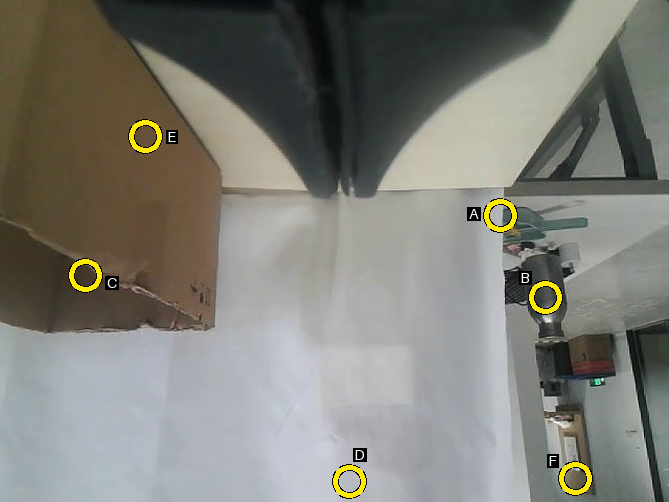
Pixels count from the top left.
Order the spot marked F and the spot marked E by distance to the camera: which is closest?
the spot marked E
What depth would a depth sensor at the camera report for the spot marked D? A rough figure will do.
approximately 59 centimetres
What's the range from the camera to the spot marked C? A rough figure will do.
approximately 60 centimetres
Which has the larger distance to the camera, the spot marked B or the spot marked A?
the spot marked B
